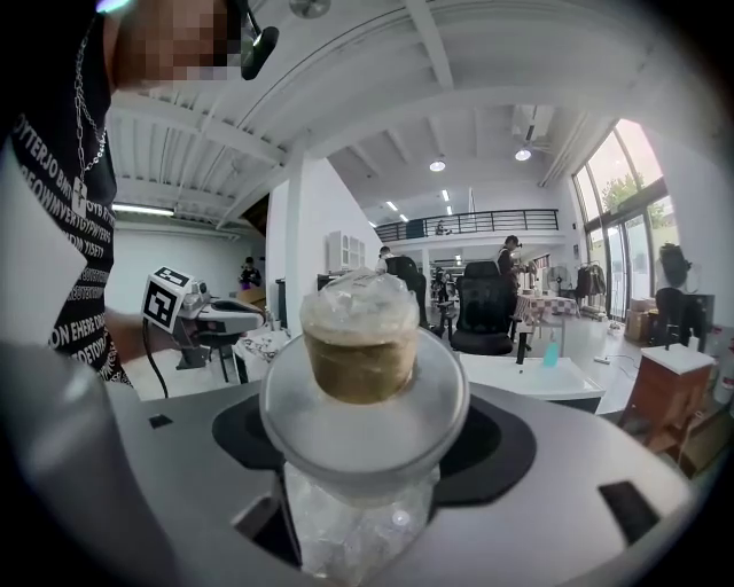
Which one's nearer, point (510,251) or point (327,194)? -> point (510,251)
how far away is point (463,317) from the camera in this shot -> about 165 centimetres
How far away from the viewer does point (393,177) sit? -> about 675 centimetres
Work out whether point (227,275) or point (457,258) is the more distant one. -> point (457,258)
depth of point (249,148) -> about 134 centimetres
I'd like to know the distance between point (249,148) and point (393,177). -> about 685 centimetres
